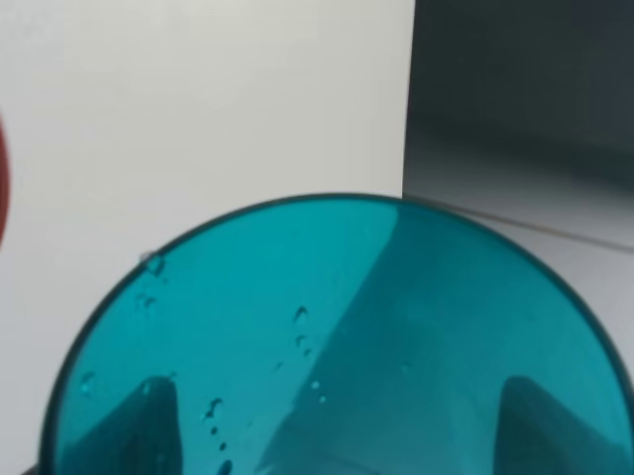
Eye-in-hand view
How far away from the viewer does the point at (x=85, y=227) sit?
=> 25.8 cm.
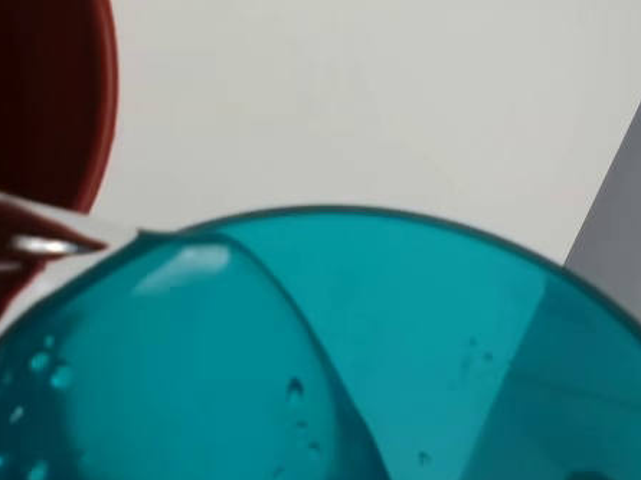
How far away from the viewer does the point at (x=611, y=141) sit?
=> 50.3 cm.
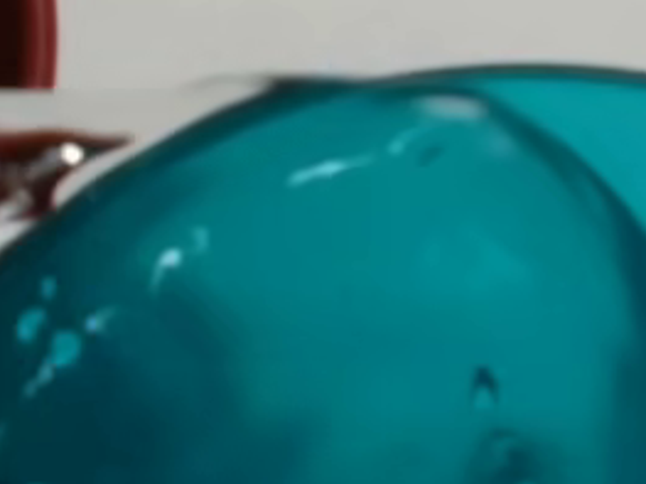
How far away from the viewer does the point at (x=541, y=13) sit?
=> 31.3 cm.
